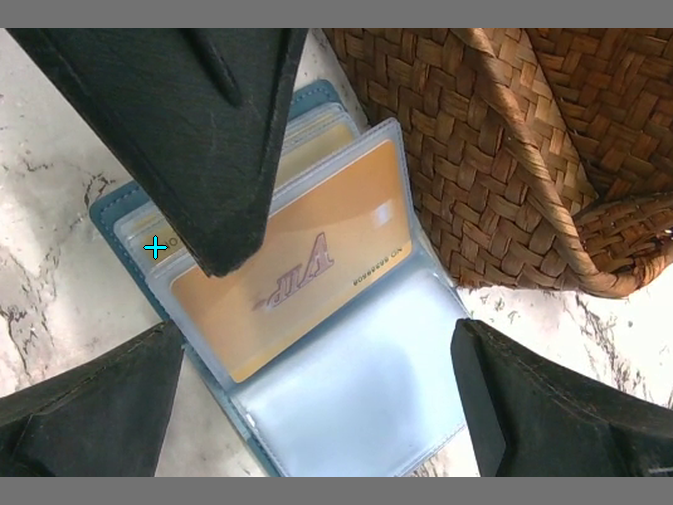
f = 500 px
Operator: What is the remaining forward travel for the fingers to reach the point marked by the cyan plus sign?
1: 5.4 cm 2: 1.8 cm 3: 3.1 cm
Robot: 3: 3.1 cm
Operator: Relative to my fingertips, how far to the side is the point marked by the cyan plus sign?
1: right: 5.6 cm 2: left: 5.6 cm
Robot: 2: left: 5.6 cm
